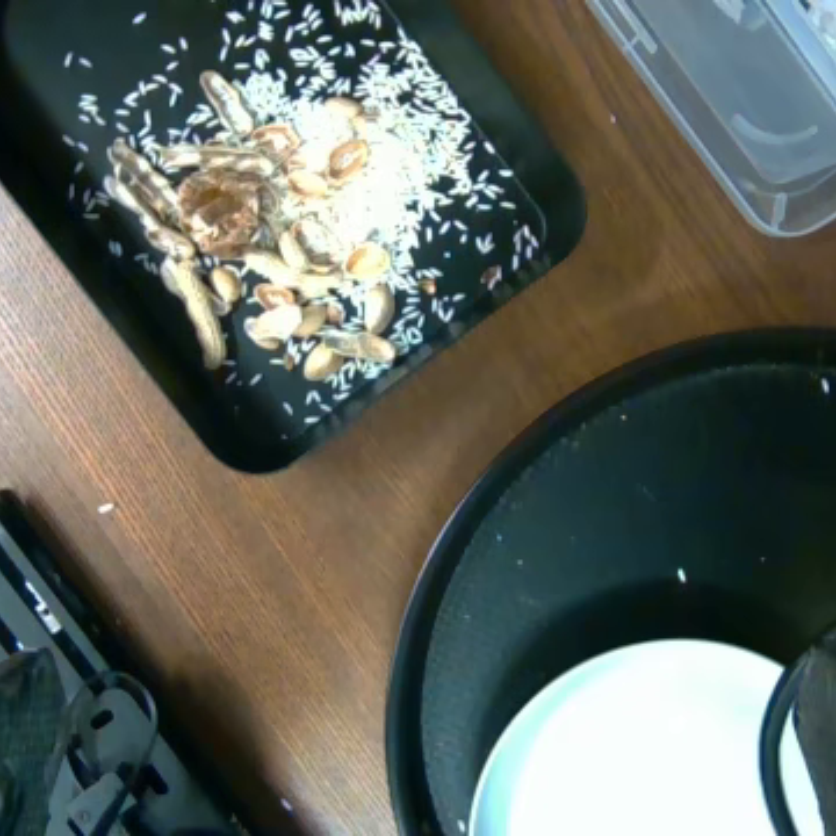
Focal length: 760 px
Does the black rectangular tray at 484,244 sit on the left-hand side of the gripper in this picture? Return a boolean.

false

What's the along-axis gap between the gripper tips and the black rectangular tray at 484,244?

approximately 276 millimeters

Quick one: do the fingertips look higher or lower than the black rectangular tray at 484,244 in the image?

lower

